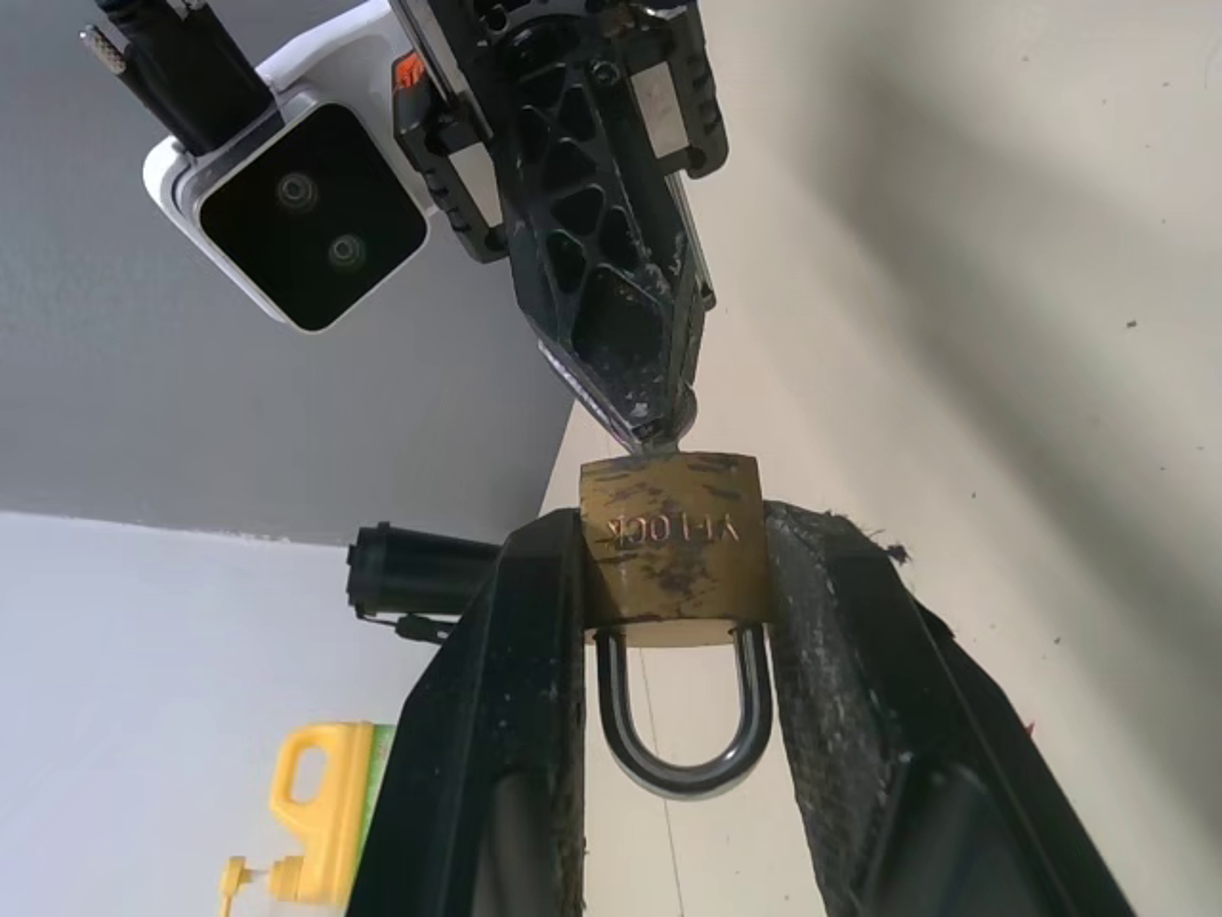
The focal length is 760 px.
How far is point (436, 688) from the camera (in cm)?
6.8
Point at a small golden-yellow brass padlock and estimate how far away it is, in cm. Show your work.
Position in the image: (676, 543)
Edge pixels: (673, 453), (679, 644)
Span in pixels = √((679 - 673)² + (644 - 453)²) = 191 px
Actual span ≈ 2.5 cm
Distance from the camera = focal length × actual span / span in pixels = 760 × 2.5 / 191 = 9.9 cm
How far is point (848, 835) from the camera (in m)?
0.066
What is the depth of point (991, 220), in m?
0.207
